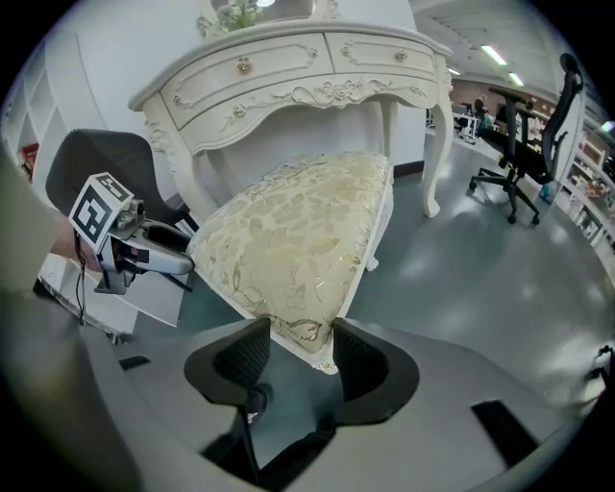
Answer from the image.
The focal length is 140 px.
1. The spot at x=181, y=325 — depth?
~55.2 cm
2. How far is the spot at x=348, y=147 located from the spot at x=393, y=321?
~89.3 cm
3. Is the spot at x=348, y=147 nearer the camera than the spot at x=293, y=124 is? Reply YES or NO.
NO
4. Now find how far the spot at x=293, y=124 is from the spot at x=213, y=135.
~51.7 cm
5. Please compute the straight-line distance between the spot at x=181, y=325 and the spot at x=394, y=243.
~111.2 cm
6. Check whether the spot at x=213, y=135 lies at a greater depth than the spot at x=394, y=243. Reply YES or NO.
NO
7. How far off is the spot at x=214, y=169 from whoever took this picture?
~57.2 cm
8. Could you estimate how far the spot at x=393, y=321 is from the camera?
~41.7 cm
